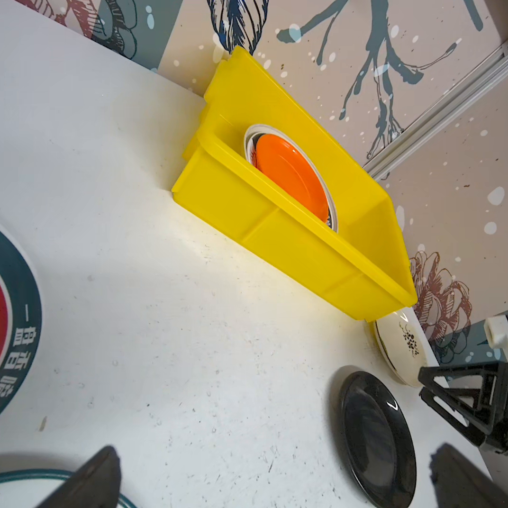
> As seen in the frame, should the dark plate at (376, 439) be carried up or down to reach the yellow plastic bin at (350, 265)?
Up
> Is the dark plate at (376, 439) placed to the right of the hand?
Yes
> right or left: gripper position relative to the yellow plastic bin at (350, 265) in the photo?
Left
